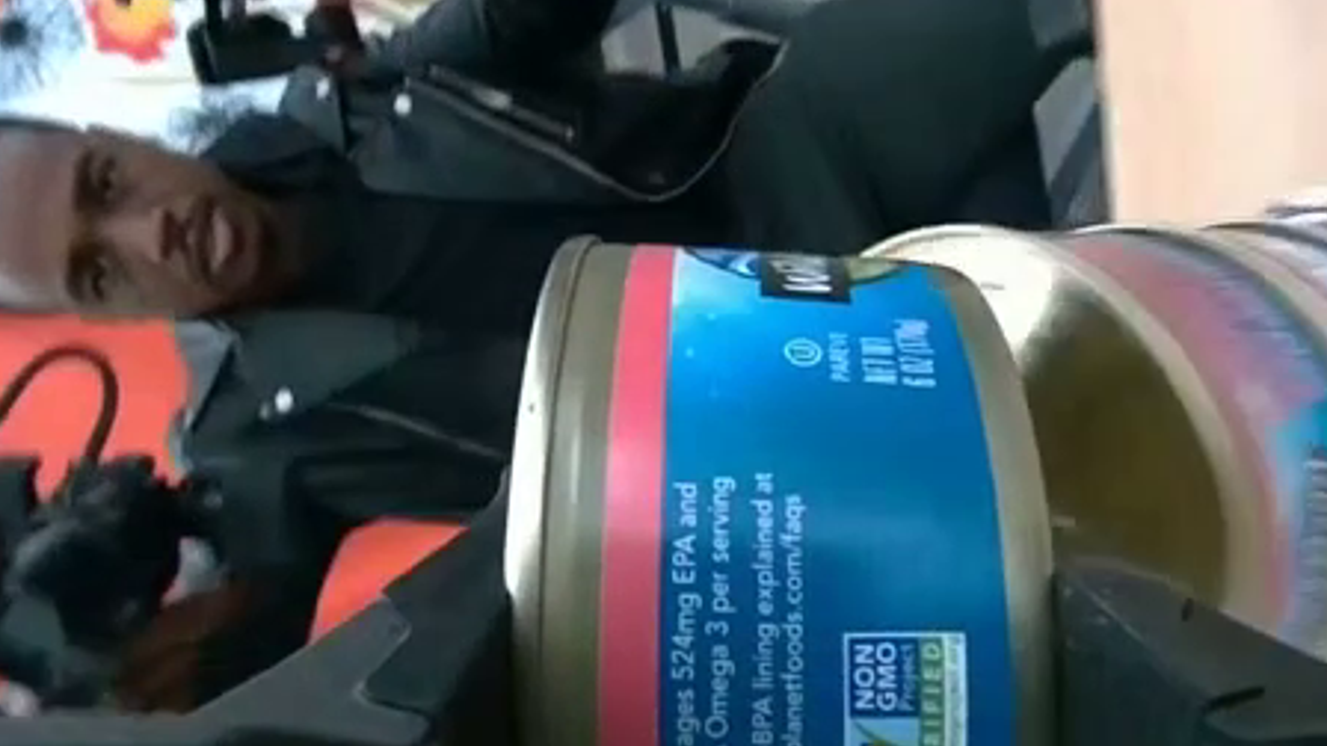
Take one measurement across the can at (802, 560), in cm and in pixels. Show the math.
Physical size ≈ 4.5 cm
Endpoints: (507, 560), (1047, 560)
Apparent size = 1047 - 507 = 540 px
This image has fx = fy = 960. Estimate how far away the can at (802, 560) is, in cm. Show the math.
Distance from the camera = focal length · physical size / apparent size = 960 · 4.5 / 540 = 8.0 cm
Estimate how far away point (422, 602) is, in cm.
7.5
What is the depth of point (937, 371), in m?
0.089
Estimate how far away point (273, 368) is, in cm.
64.7
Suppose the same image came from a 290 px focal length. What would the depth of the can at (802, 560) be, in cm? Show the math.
Distance from the camera = focal length · physical size / apparent size = 290 · 4.5 / 540 = 2.4 cm
